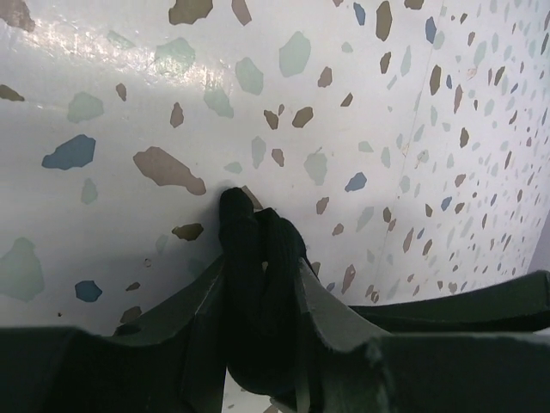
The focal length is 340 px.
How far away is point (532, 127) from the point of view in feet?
1.278

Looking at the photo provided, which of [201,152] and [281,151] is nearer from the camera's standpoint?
[201,152]

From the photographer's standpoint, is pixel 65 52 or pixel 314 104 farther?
pixel 314 104

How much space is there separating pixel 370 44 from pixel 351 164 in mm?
65

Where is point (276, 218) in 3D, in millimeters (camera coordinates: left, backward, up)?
(2, -147, -4)

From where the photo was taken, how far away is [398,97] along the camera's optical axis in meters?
0.205

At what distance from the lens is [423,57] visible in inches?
8.30

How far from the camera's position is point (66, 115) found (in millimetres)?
101

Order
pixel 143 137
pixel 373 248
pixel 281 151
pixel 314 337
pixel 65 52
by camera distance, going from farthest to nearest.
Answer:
pixel 373 248
pixel 281 151
pixel 143 137
pixel 65 52
pixel 314 337

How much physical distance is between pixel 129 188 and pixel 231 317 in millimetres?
59

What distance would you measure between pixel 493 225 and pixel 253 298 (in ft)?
1.257

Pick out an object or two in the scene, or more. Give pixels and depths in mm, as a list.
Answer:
- underwear (259, 285): 125 mm

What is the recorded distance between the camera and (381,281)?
25.7 cm

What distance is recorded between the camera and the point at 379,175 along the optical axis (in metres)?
0.215

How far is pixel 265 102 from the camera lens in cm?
14.5

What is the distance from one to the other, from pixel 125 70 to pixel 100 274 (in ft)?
0.235

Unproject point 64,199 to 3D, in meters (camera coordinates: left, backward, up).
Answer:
(0.069, -0.107, 0.003)

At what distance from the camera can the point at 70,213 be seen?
109 mm
